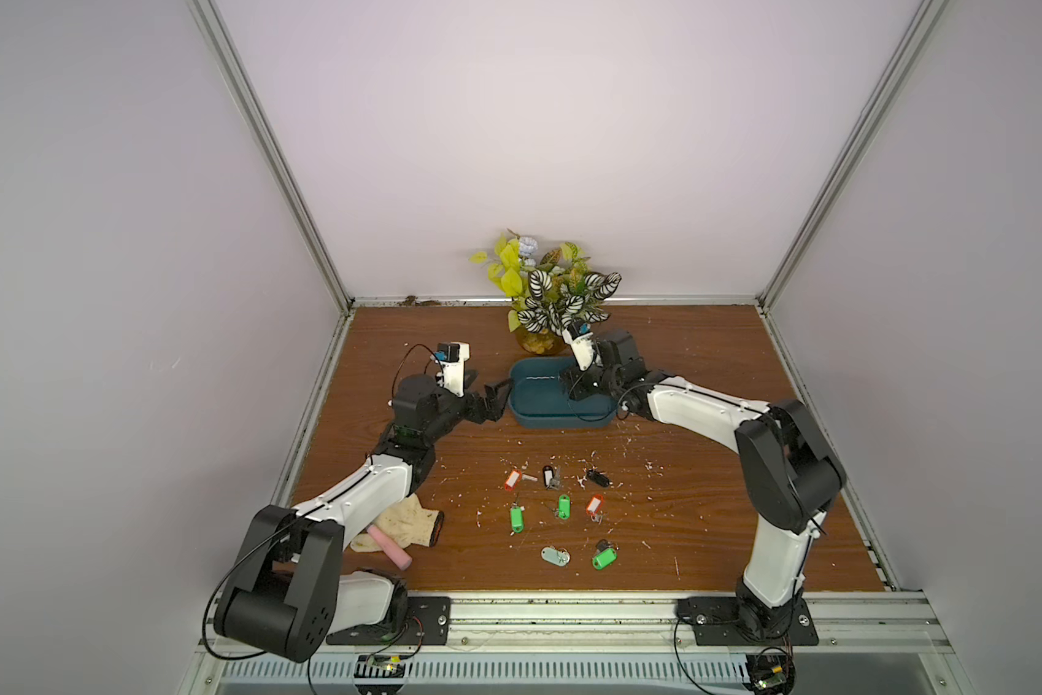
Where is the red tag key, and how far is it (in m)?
(594, 508), 0.873 m
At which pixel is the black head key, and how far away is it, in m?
(596, 477), 0.913 m
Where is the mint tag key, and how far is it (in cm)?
(551, 554), 82.0 cm
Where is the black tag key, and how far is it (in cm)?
(550, 481), 90.9 cm
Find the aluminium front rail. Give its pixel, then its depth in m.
(513, 624), 0.766 m
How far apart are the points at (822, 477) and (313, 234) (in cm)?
111.2
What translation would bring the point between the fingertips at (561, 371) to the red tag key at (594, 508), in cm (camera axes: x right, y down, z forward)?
6.0, 26.2, -7.7
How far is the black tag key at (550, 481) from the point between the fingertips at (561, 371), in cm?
22.6
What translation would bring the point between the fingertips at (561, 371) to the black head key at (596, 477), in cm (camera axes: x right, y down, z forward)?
6.9, 21.4, -3.7
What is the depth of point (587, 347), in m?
0.852
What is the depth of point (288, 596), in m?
0.423
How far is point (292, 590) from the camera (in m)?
0.425
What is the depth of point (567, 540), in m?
0.845
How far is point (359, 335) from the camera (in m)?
1.198
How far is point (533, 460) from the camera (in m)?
0.942
